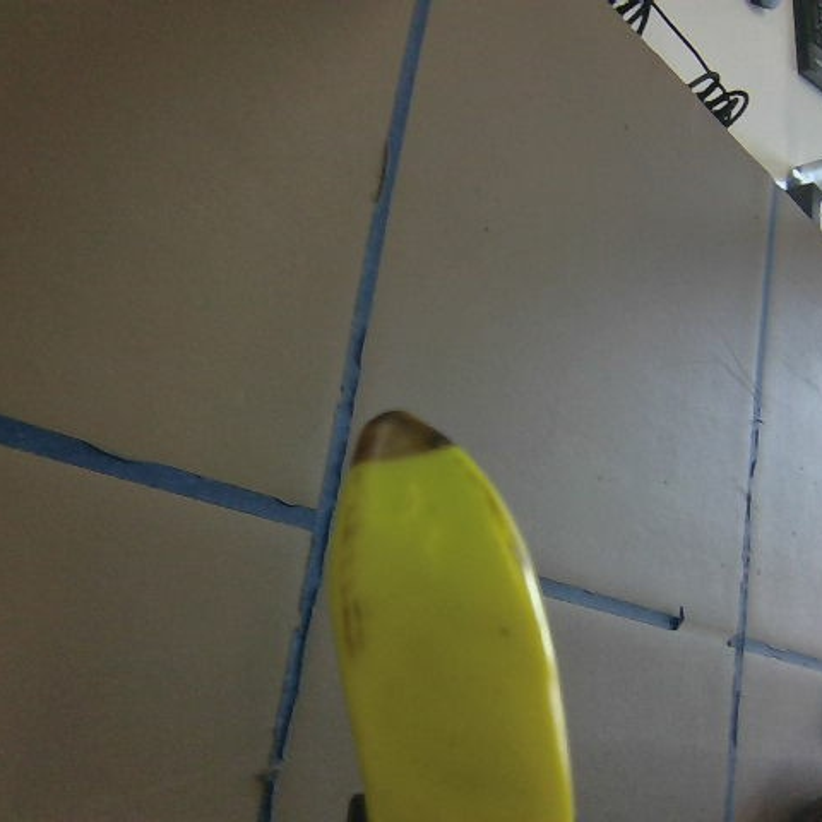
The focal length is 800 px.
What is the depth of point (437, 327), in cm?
42.3
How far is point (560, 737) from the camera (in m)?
0.118
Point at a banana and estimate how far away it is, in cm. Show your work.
Position in the image: (446, 655)
Opposite edges: (336, 640), (541, 607)
Span in pixels = √((541 − 336)² + (640 − 607)²) = 208 px
Physical span ≈ 3.1 cm
Distance from the camera = focal length × physical span / span in pixels = 800 × 3.1 / 208 = 11.9 cm
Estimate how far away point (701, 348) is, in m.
0.601
